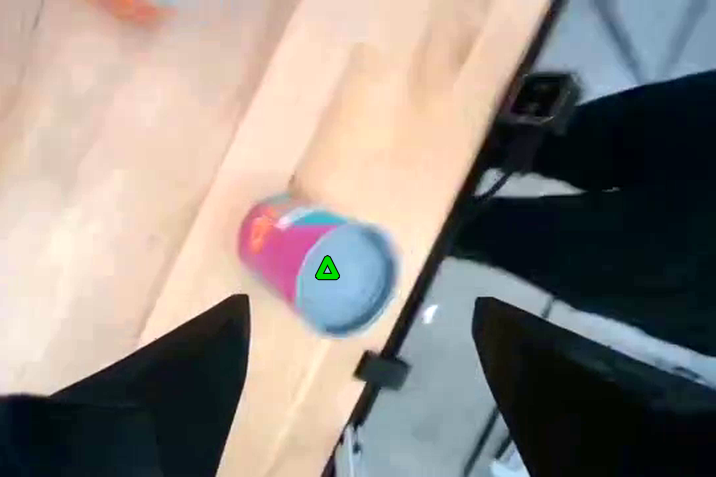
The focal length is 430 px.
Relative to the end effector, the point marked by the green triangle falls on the left.
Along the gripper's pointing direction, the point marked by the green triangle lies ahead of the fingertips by 103 mm.
